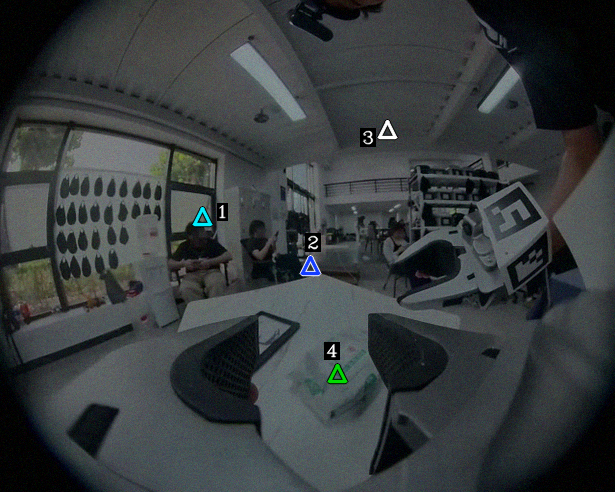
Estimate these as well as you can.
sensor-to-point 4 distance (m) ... 0.19
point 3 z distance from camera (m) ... 2.10
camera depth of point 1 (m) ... 2.30
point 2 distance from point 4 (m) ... 2.79
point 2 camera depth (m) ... 2.97
